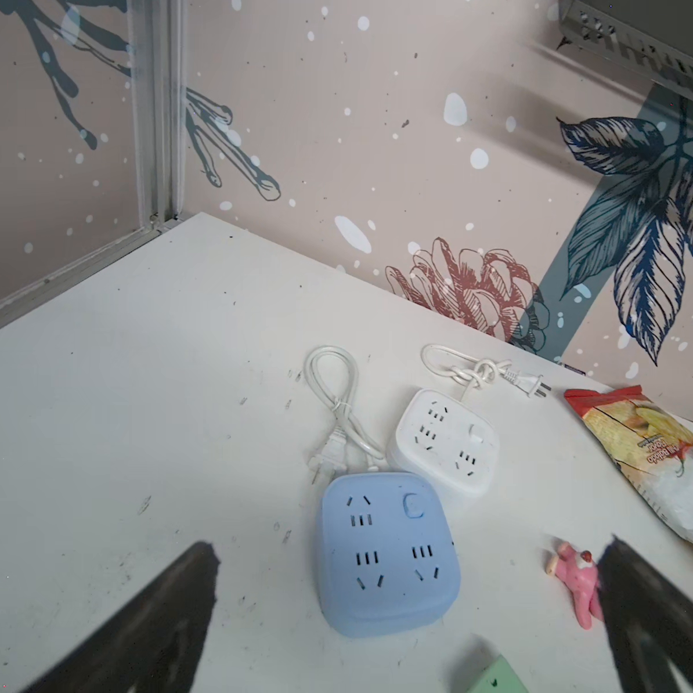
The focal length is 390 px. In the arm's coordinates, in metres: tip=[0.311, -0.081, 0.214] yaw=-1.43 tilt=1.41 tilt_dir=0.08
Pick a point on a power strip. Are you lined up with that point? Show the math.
Power strip: at (444, 444)
Where the gripper would land, going straight down: below the image
Error right in the image ≈ 0.106 m
Error up in the image ≈ 0.189 m
Image right, in the arm's axes = (cos(yaw), sin(yaw)) = (cos(-1.43), sin(-1.43)) = (0.140, -0.990)
Image up, in the arm's axes = (-sin(yaw), cos(yaw)) = (0.990, 0.140)
Move = error right × image right + error up × image up = 0.106 × (0.140, -0.990) + 0.189 × (0.990, 0.140) = (0.202, -0.078) m
Target = tip + move = (0.311, -0.081) + (0.202, -0.078) = (0.513, -0.159) m
Distance to move = √(0.202² + (-0.078)²) = 0.217 m
Lined up (within 0.02 m)? 0.217 ≥ 0.02, so no
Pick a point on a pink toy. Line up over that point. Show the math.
Pink toy: at (571, 566)
Where the gripper would land, going straight down: below the image
Error right in the image ≈ 0.219 m
Error up in the image ≈ 0.109 m
Image right, in the arm's axes = (cos(yaw), sin(yaw)) = (cos(-1.43), sin(-1.43)) = (0.140, -0.990)
Image up, in the arm's axes = (-sin(yaw), cos(yaw)) = (0.990, 0.140)
Move = error right × image right + error up × image up = 0.219 × (0.140, -0.990) + 0.109 × (0.990, 0.140) = (0.139, -0.202) m
Target = tip + move = (0.311, -0.081) + (0.139, -0.202) = (0.450, -0.283) m
Distance to move = √(0.139² + (-0.202)²) = 0.245 m
Lined up already (within 0.02 m)? 0.245 ≥ 0.02, so no
